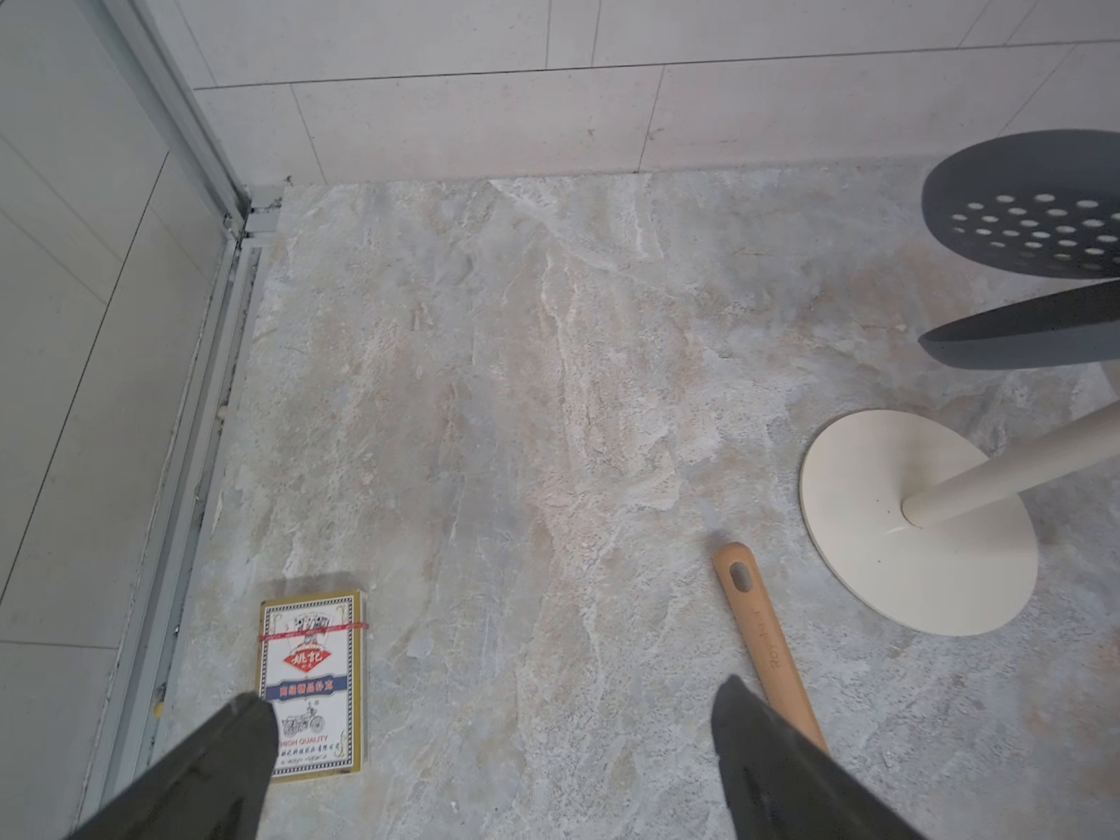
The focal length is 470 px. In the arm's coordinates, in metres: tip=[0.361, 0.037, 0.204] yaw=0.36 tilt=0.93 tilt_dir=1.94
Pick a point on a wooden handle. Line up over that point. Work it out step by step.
Wooden handle: pixel (733, 561)
Going straight down, the gripper lands at: (503, 694)
Error right in the picture ≈ 0.138 m
Error up in the picture ≈ 0.065 m
Picture right, in the arm's axes = (cos(yaw), sin(yaw)) = (cos(0.36), sin(0.36)) = (0.936, 0.352)
Picture up, in the arm's axes = (-sin(yaw), cos(yaw)) = (-0.352, 0.936)
Move = error right * picture right + error up * picture up = 0.138 * (0.936, 0.352) + 0.065 * (-0.352, 0.936) = (0.106, 0.109) m
New position = tip + move = (0.361, 0.037) + (0.106, 0.109) = (0.467, 0.146) m
Distance to move = sqrt(0.106^2 + 0.109^2) = 0.152 m
Lined up already (within 0.02 m)? 0.152 >= 0.02, so no
